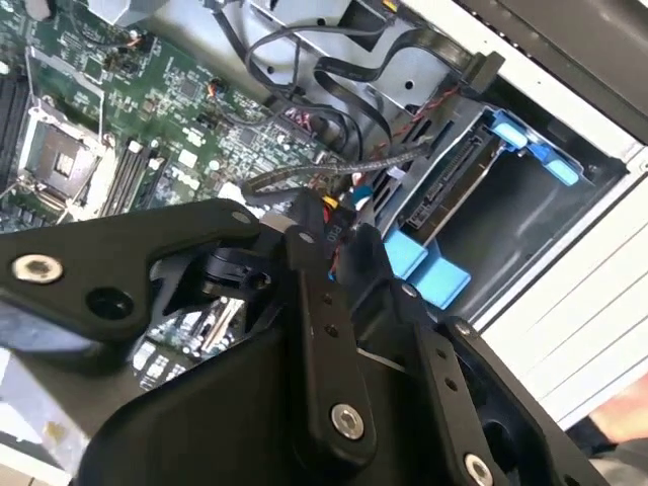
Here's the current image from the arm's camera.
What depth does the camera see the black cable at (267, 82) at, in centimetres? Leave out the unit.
32
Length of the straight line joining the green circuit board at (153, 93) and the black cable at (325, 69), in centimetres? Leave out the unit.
20
